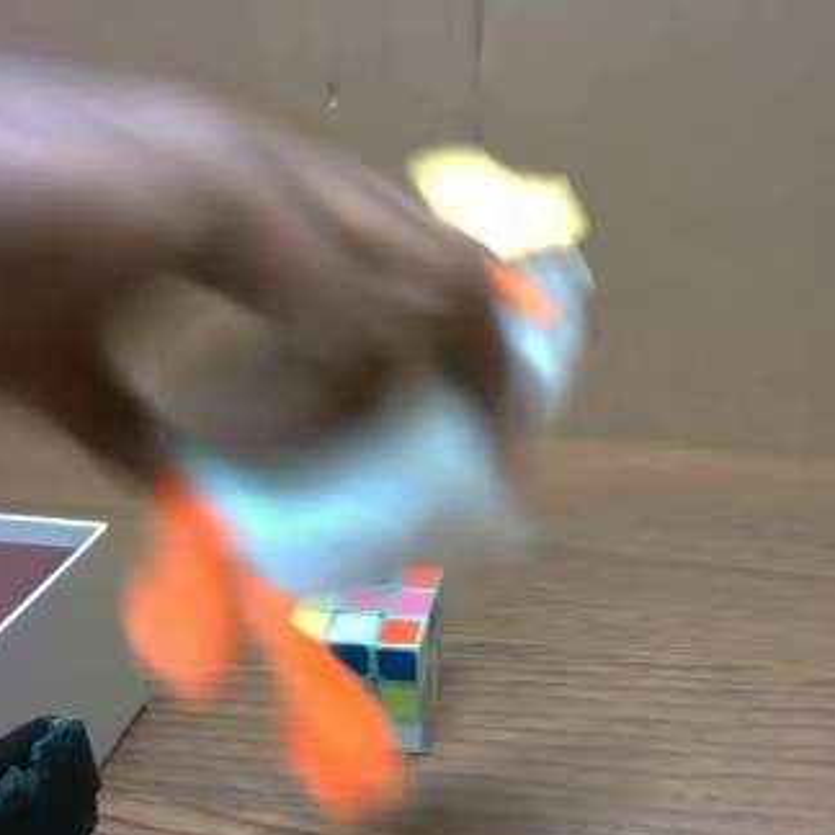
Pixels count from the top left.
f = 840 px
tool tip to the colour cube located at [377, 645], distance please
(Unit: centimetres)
24.1 centimetres

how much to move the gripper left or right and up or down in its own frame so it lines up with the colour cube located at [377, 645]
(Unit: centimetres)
left: 4.0 centimetres and down: 13.2 centimetres

